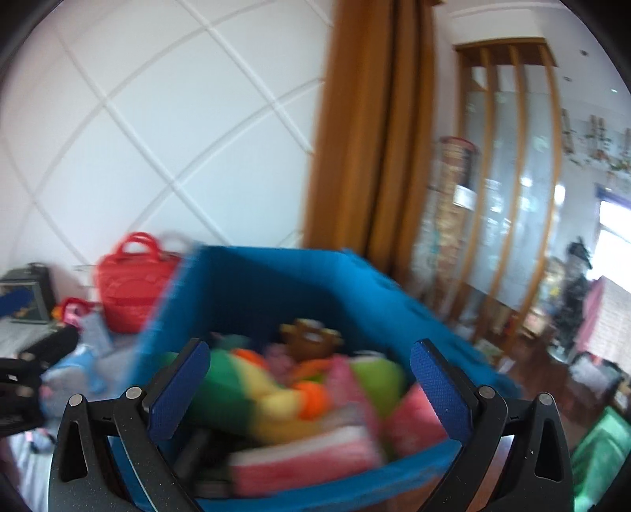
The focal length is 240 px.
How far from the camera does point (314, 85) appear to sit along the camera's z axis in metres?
0.641

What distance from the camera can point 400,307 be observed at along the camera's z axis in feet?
1.234

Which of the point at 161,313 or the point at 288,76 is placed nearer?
the point at 161,313

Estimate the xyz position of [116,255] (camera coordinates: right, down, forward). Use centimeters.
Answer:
(-51.3, -3.5, 49.5)

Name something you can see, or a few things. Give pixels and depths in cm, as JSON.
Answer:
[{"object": "brown plush", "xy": [312, 338], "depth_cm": 48.8}, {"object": "red toy case", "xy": [129, 291], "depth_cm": 49.6}, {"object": "blue crate", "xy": [244, 284], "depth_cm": 56.5}]

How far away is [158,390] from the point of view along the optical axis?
6.4 cm

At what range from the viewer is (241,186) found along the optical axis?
0.686m

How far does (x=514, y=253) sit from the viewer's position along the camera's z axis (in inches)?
32.69

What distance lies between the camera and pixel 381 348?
15.86 inches

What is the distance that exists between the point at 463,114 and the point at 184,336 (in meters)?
1.525

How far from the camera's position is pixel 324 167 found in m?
0.663

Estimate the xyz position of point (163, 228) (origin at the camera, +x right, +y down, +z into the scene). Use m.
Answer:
(-0.439, -0.119, 0.626)

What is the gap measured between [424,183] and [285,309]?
0.671m

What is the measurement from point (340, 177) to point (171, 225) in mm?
530

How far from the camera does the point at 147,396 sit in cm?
6.0

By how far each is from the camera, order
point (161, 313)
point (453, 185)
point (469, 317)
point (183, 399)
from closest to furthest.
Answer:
point (183, 399)
point (161, 313)
point (453, 185)
point (469, 317)

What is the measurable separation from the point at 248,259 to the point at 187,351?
479 millimetres

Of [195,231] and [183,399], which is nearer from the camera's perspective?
[183,399]
